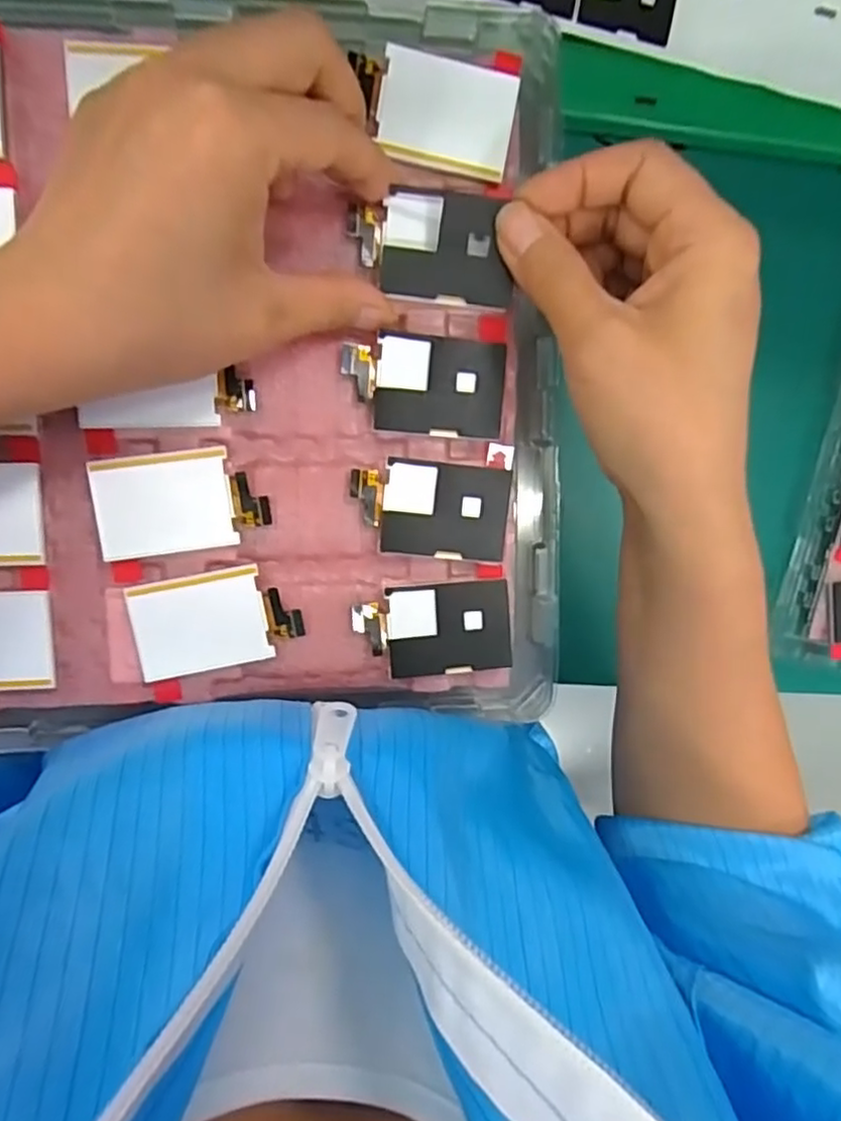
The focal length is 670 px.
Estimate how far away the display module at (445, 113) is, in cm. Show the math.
Endpoints: (349, 59), (517, 101)
True size ≈ 6.0 cm
Size in pixels = √((517 − 349)² + (101 − 59)²) = 173 px
Depth = focal length × true size / size in pixels = 670 × 6.0 / 173 = 23.2 cm
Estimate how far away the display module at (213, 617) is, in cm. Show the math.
Endpoints: (135, 645), (299, 611)
True size ≈ 6.1 cm
Size in pixels = √((299 − 135)² + (645 − 611)²) = 167 px
Depth = focal length × true size / size in pixels = 670 × 6.1 / 167 = 24.5 cm
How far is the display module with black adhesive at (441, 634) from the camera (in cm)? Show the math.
Endpoints: (352, 628), (509, 614)
True size ≈ 5.9 cm
Size in pixels = √((509 − 352)² + (628 − 614)²) = 158 px
Depth = focal length × true size / size in pixels = 670 × 5.9 / 158 = 25.0 cm
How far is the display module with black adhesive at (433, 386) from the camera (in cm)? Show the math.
Endpoints: (341, 373), (503, 385)
True size ≈ 5.8 cm
Size in pixels = √((503 − 341)² + (385 − 373)²) = 162 px
Depth = focal length × true size / size in pixels = 670 × 5.8 / 162 = 24.0 cm
